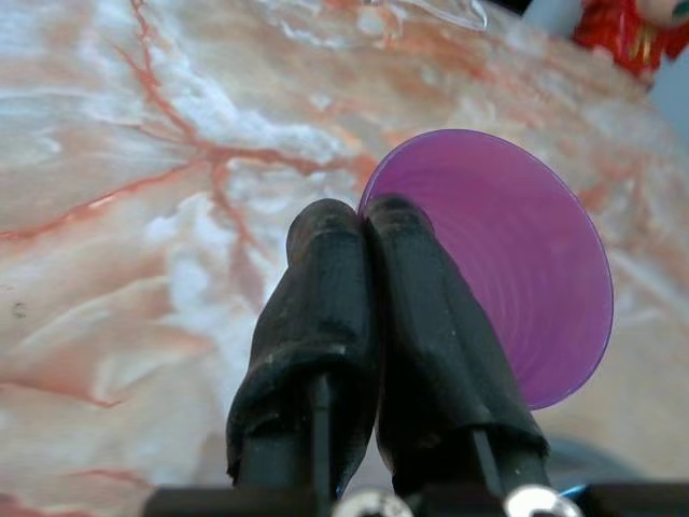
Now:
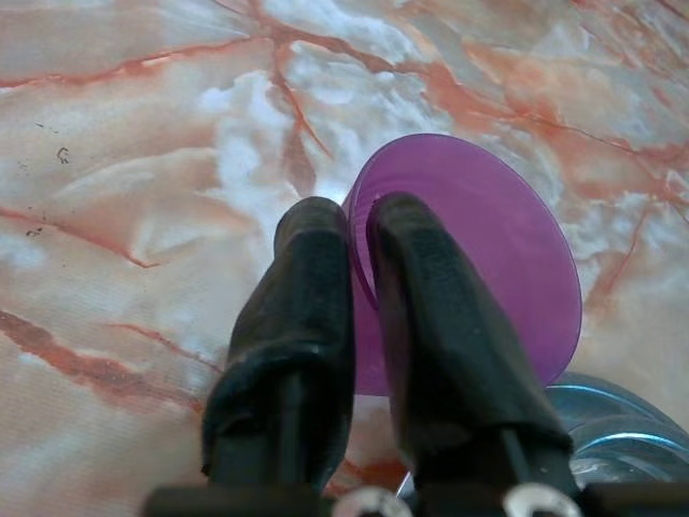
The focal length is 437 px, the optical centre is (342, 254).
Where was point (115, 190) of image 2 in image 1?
[73, 334]
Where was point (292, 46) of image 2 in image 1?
[228, 165]
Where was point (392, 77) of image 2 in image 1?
[323, 175]
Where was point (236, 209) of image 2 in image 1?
[191, 331]
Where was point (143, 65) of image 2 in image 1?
[90, 207]
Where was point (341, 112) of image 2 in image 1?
[280, 218]
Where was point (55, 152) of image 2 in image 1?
[10, 308]
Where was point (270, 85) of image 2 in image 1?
[211, 205]
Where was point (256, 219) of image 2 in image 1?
[212, 336]
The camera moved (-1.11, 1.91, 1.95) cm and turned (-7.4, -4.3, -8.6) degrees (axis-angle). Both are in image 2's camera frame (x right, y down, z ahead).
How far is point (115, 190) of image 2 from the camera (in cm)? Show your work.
Same point in image 1: (73, 334)
Lens distortion: small
Corrected for the turn = (73, 334) rotated by (7.4, 4.3, 8.6) degrees = (114, 238)
Parallax in y = 238 - 190 = 48 px
Pixels from centre = 238 - 254 = -16 px
Depth = (focal length * move down - pixels from centre * move ahead) / parallax = (437 * 1.91 - (-16) * 1.95) / 48 = (834.67 - (-31.2)) / 48 = 865.87 / 48 = 18.0 cm
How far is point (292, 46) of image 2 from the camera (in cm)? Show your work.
Same point in image 1: (228, 165)
Lens distortion: small
Corrected for the turn = (228, 165) rotated by (7.4, 4.3, 8.6) degrees = (278, 92)
Parallax in y = 92 - 46 = 46 px
Pixels from centre = 92 - 254 = -162 px
Depth = (focal length * move down - pixels from centre * move ahead) / parallax = (437 * 1.91 - (-162) * 1.95) / 46 = (834.67 - (-315.9)) / 46 = 1150.57 / 46 = 25.0 cm
